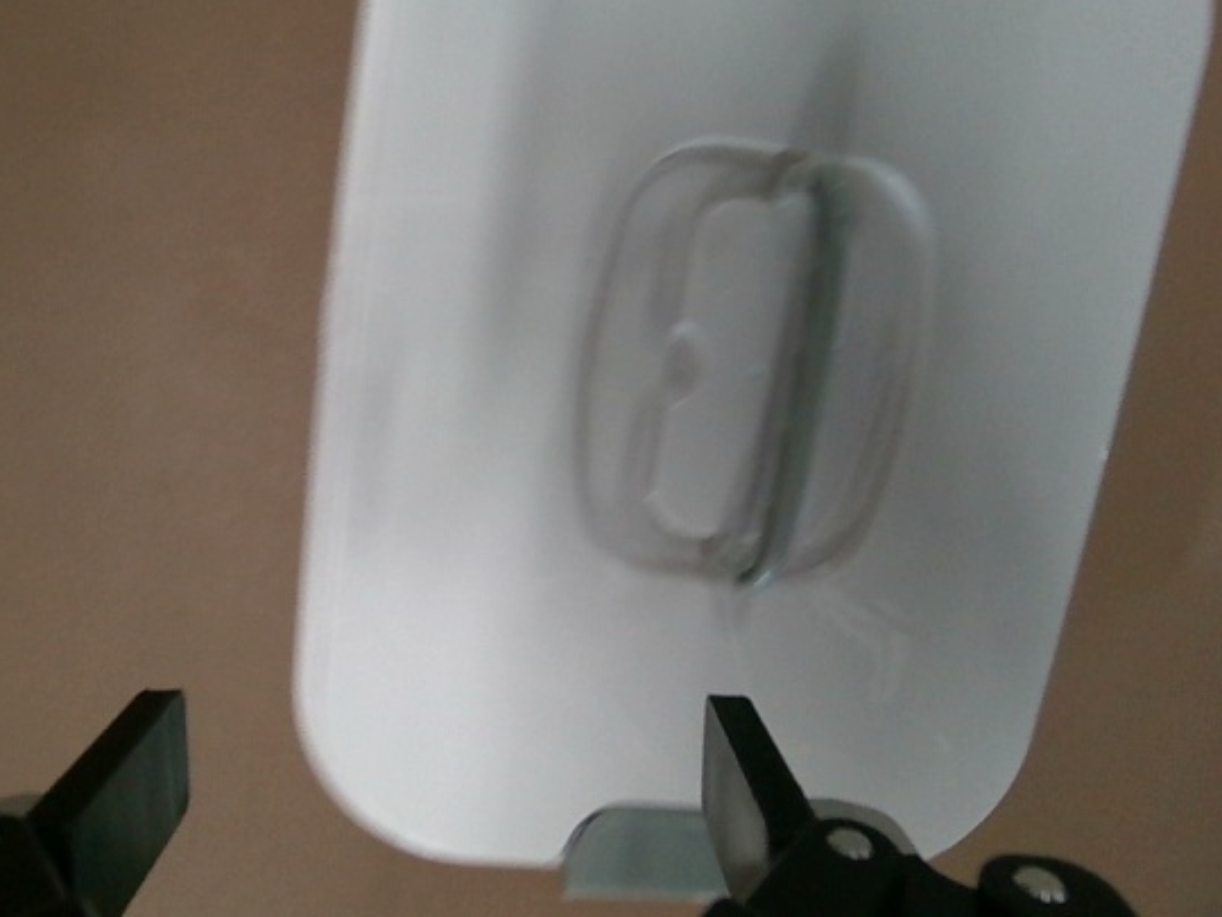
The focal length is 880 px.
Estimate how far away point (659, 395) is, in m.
0.25
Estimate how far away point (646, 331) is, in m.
0.25
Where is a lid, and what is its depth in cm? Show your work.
Location: (498, 395)
Endpoints: (323, 297), (1121, 396)
Size in pixels = √((1121 - 323)² + (396 - 297)²) = 804 px
True size ≈ 23.2 cm
Distance = focal length · true size / size in pixels = 880 · 23.2 / 804 = 25.4 cm
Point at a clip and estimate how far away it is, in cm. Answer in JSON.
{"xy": [646, 852], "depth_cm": 26.8}
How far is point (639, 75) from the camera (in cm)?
23.2
